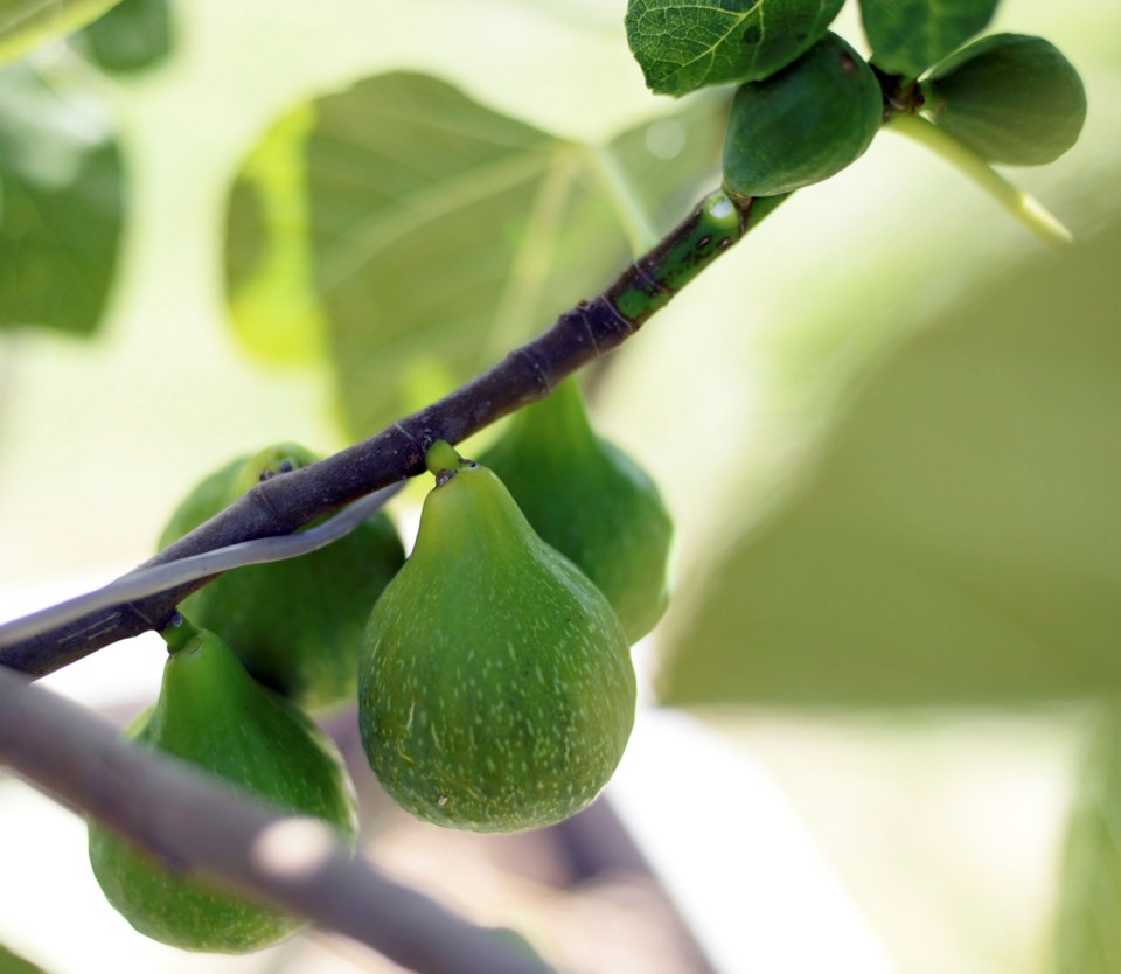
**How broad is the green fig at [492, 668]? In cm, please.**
4.3

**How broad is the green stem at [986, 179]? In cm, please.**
0.4

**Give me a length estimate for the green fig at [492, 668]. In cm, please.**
6.1

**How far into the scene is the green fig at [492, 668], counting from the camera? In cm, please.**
25.3

